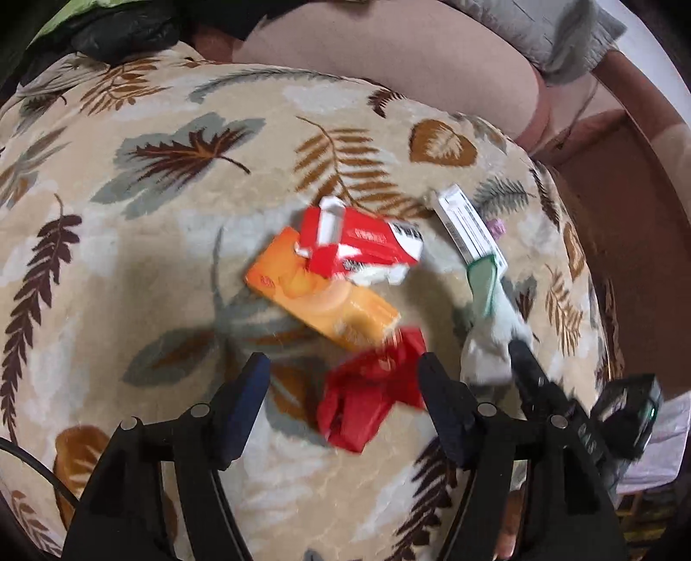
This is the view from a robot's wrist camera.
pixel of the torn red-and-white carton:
358,245
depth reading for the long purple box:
Not in this picture.
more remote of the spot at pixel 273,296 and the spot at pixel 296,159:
The spot at pixel 296,159.
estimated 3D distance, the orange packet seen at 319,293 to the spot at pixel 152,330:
12 cm.
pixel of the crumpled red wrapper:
371,392
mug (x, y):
No mug in this image.
